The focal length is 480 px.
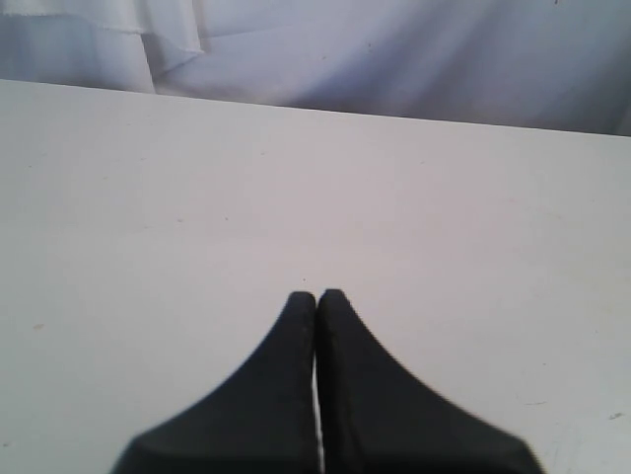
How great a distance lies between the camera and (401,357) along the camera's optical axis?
33.3cm

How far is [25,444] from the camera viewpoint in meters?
0.270

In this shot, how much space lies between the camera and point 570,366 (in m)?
0.335

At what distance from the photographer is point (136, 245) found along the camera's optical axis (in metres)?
0.418

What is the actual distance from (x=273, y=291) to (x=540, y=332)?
0.201 metres

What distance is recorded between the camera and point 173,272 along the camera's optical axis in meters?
0.392

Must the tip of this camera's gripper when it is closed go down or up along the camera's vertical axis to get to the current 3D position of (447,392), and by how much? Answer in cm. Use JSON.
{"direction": "down", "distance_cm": 8.1}

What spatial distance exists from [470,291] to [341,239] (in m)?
0.118

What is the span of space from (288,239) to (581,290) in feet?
0.809

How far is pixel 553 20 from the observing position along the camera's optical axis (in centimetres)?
76.9

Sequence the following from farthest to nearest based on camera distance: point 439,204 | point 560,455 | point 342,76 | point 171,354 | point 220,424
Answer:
point 342,76, point 439,204, point 171,354, point 560,455, point 220,424

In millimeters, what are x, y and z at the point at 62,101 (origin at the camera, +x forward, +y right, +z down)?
(660, -338, -153)

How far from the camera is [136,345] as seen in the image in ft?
1.084

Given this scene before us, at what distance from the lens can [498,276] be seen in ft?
1.339

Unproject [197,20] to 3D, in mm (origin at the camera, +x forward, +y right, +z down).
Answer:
(798, -189, -317)

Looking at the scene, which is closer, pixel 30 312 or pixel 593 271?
pixel 30 312

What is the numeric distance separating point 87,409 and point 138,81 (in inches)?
24.62

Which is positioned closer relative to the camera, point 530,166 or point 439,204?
point 439,204

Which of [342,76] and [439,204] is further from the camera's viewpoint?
[342,76]

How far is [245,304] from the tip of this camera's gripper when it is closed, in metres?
0.255

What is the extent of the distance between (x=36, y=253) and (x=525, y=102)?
2.528 feet

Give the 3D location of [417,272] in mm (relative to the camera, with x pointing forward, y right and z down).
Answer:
(408, 87, 48)

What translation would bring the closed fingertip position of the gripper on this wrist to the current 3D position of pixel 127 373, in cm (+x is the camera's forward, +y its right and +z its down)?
(19.2, -12.0, 6.9)

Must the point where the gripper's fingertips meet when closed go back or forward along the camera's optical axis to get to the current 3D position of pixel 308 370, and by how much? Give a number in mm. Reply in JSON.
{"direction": "back", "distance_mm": 40}

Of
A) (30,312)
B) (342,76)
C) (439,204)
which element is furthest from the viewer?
(342,76)

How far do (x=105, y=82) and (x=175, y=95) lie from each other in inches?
4.69

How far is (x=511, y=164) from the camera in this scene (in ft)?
1.890
